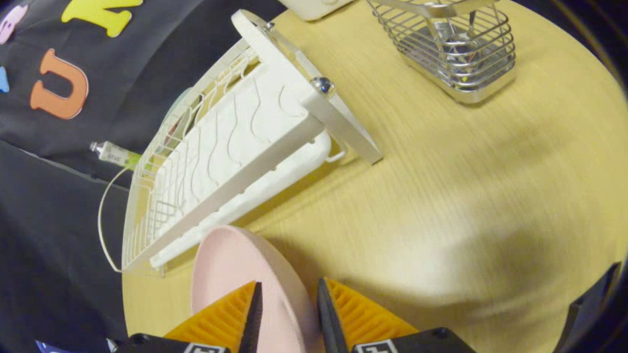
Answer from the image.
Give the depth of pixel (124, 284) relative to the camera. Use a full sentence.
From the lens, pixel (124, 284) is about 52.3 cm away.
Using depth, how far is pixel (110, 267) from pixel (278, 280)? Use a full sentence.
Measured point to point, pixel (110, 267) and pixel (278, 280) are 100.7 cm apart.
Give the range difference of pixel (304, 227) relative to pixel (278, 280). Use a full sentence.
From the camera, pixel (304, 227) is more distant than pixel (278, 280) by 7.8 cm.
